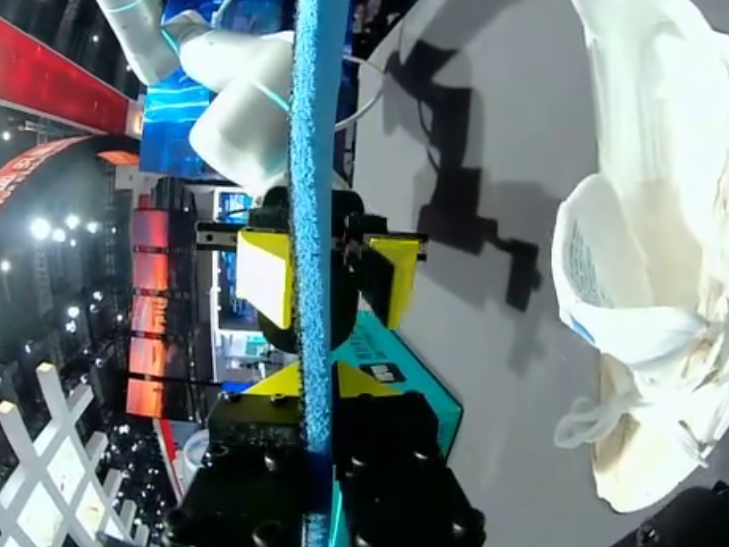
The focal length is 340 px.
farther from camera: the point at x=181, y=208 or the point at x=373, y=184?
point at x=181, y=208
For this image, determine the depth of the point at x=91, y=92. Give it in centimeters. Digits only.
344
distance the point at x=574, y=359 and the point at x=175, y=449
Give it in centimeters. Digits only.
769
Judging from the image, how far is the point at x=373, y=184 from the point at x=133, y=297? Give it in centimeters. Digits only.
664
